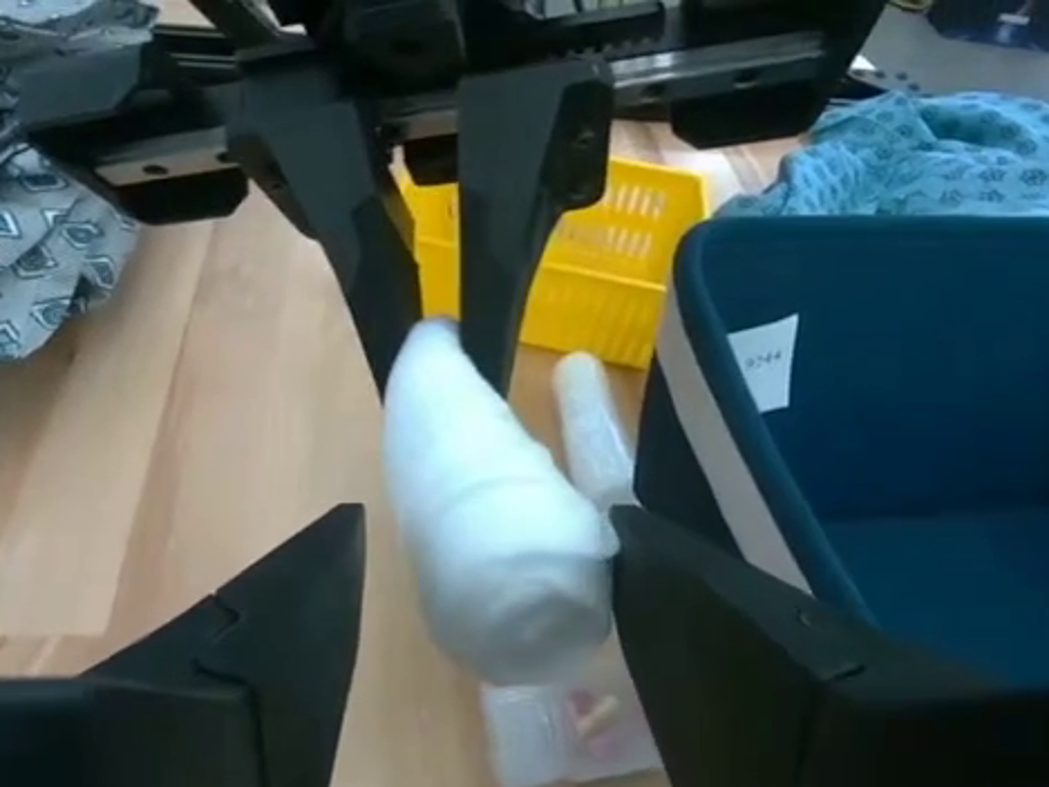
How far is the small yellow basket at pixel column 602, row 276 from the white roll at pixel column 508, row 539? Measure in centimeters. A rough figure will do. 25
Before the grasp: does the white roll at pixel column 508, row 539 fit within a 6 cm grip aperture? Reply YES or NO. YES
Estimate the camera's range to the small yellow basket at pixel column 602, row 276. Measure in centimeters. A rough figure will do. 32
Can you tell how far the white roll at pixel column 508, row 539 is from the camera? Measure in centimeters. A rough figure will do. 10
